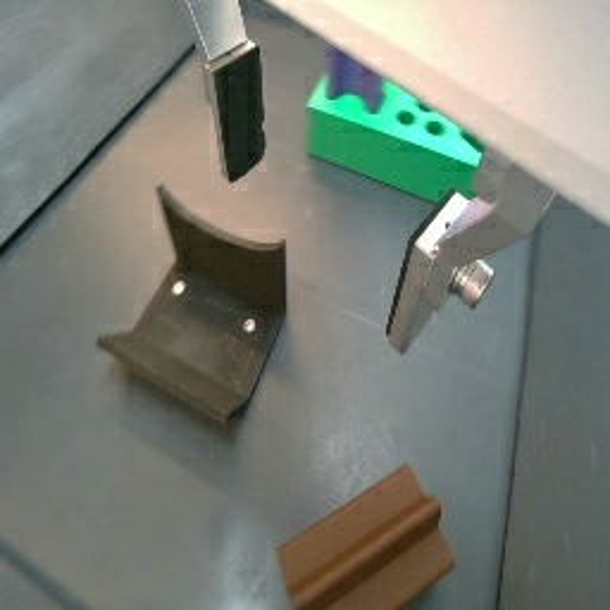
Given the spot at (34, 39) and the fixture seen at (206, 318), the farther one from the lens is the spot at (34, 39).
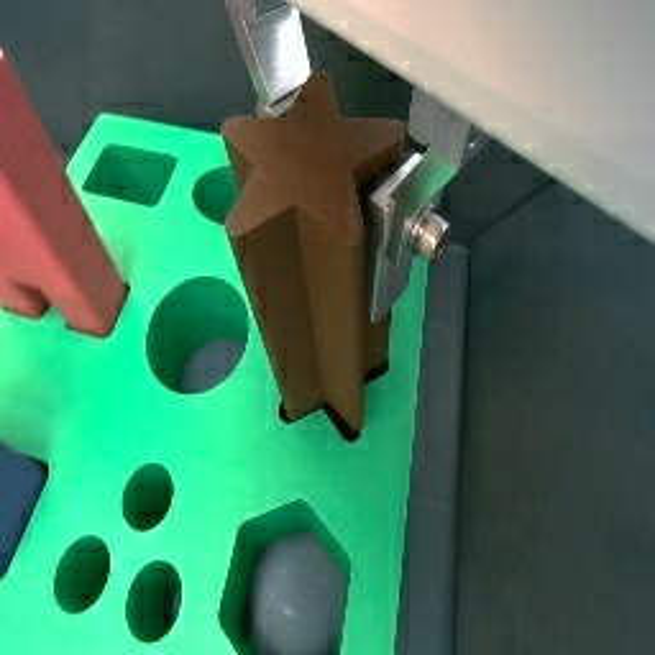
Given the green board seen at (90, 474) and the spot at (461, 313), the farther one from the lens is the spot at (461, 313).
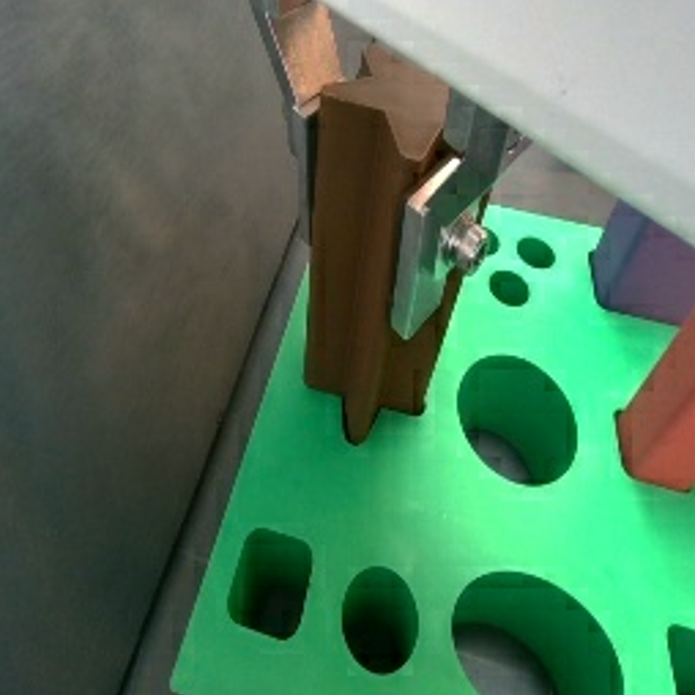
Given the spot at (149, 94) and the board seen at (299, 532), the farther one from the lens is the spot at (149, 94).
